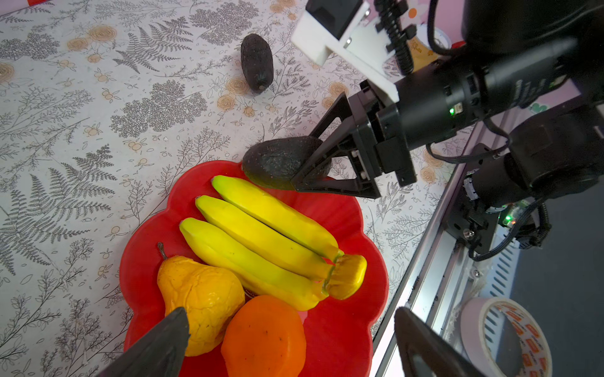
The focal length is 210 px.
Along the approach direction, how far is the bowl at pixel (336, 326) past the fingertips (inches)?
~2.9in.
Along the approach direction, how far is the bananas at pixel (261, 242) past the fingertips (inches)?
~4.5in.
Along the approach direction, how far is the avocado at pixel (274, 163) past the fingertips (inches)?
~5.4in.
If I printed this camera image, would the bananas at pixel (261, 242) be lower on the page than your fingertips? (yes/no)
No.
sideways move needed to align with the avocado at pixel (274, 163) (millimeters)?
Left: 23mm.
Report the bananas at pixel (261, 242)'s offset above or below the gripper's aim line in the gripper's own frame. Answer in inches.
Down: 2.2in.
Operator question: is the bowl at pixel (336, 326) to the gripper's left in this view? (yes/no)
No.
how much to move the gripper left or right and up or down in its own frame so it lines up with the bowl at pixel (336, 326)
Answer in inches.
Right: 1.6in, down: 5.0in.
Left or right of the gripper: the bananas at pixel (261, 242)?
Left.
